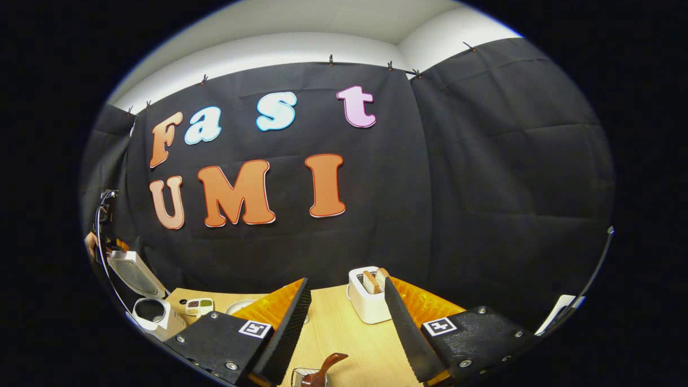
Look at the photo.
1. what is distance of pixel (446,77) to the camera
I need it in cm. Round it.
70 cm
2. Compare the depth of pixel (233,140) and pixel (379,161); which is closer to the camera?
pixel (233,140)
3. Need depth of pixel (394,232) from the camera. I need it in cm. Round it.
89 cm
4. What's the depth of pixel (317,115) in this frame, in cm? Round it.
78 cm
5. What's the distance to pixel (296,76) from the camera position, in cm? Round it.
74 cm
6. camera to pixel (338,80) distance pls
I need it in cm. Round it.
79 cm
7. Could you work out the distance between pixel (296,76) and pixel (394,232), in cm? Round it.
106 cm
